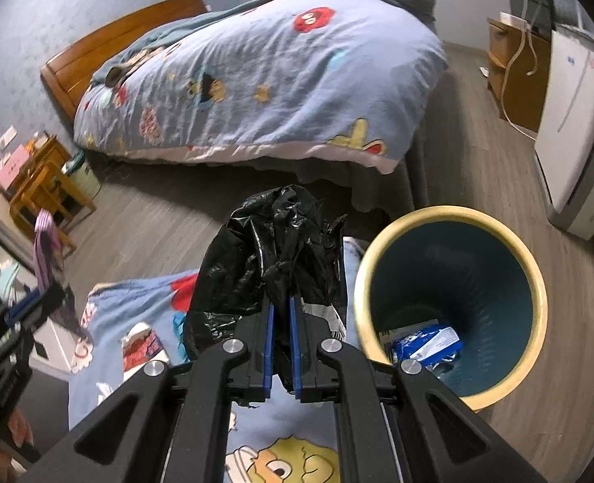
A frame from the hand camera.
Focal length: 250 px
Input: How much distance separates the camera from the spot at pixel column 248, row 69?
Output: 0.410 m
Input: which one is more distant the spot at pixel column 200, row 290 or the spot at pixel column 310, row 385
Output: The spot at pixel column 200, row 290
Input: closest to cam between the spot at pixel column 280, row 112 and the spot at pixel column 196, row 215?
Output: The spot at pixel column 280, row 112
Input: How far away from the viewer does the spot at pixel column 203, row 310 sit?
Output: 0.132 m
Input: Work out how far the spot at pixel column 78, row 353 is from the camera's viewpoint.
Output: 0.302 m
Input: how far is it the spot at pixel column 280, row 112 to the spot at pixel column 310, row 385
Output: 0.424 m
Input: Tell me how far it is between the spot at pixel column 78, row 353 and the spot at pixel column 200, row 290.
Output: 0.428 m
